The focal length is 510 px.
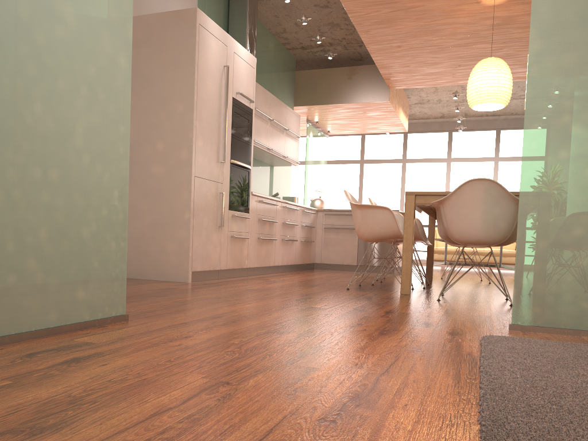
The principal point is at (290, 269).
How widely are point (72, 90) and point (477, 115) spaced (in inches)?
434

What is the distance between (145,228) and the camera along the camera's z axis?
174 inches

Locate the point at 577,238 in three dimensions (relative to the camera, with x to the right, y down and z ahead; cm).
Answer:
(130, -14, 230)

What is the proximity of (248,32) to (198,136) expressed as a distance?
2389 mm

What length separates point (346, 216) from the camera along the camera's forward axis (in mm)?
7367

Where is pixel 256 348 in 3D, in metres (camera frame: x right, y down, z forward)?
(-0.11, 0.27, 1.74)

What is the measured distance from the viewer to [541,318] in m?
2.36

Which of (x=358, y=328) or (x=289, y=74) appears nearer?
(x=358, y=328)

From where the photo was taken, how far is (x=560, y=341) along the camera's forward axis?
2.01 m

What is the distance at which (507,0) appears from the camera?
192 inches

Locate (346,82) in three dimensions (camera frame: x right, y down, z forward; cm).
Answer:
(89, -296, 802)

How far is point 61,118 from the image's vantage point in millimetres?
1821

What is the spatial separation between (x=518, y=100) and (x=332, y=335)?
9.82 meters

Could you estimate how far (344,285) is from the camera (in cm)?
467

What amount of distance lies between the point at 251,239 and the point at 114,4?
347 centimetres

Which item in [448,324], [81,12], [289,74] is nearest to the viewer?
[81,12]

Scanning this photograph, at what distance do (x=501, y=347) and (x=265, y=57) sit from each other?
638 cm

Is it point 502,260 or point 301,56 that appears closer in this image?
point 301,56

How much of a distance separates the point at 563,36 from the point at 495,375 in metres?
1.74

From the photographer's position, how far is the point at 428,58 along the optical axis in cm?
645

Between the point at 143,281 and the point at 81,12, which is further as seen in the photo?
the point at 143,281

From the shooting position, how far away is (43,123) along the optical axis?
1748mm

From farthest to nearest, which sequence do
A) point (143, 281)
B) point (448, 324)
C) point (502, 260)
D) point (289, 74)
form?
point (502, 260), point (289, 74), point (143, 281), point (448, 324)
